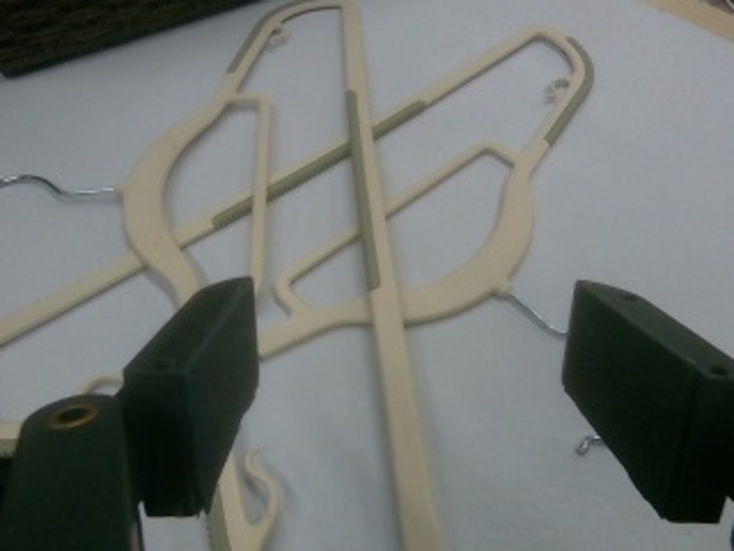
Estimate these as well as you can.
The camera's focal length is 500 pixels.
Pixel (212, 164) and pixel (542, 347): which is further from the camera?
pixel (212, 164)
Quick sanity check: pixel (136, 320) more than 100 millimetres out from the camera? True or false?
true
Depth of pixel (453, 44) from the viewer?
356 millimetres
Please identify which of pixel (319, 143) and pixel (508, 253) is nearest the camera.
pixel (508, 253)
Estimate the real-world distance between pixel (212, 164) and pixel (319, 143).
61 millimetres
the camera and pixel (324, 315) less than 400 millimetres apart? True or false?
true
